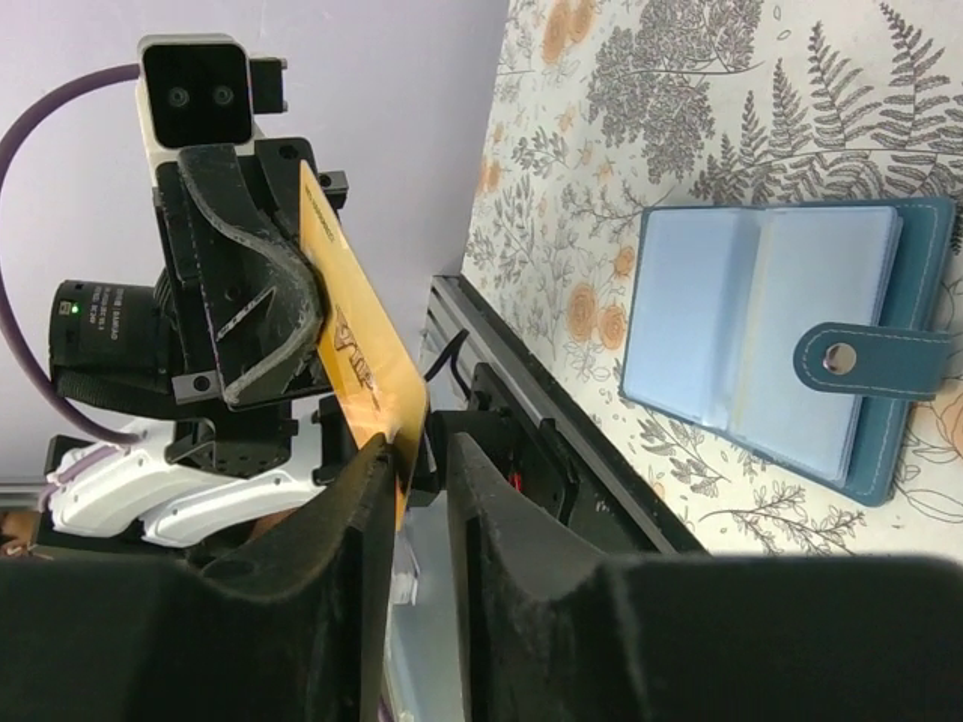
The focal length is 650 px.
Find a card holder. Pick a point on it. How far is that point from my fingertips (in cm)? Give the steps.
Where the fingertips would meet: at (420, 448), depth ~ 14.9 cm
Card holder: at (823, 331), depth ~ 19.3 cm
Forward = object depth - fingertip depth = 19.3 - 14.9 = 4.4 cm
Right of the fingertips ~ 12.0 cm
Down from the fingertips ~ -2.9 cm
Straight-line distance = sqrt(forward**2 + right**2 + down**2) = sqrt(4.4**2 + 12.0**2 + (-2.9)**2) = 13.1 cm
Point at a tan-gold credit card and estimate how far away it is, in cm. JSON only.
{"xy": [376, 379], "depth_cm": 15.0}
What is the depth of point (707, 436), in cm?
30.8
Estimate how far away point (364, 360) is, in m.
0.155
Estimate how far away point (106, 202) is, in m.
0.651
